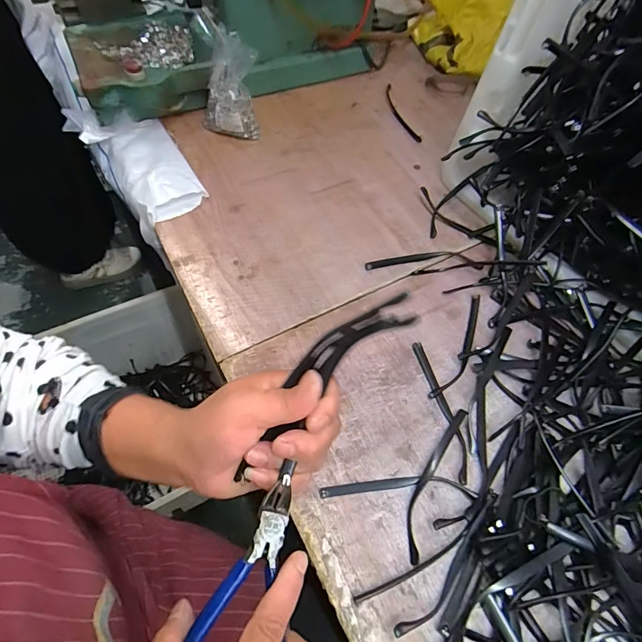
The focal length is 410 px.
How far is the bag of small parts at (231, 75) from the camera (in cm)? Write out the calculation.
Edge pixels: (235, 34), (224, 134)
Actual span ≈ 13.2 cm
Apparent span = sqrt((235 - 224)^2 + (134 - 34)^2) = 101 px
Depth = focal length * actual span / apparent span = 410 * 13.2 / 101 = 53.6 cm
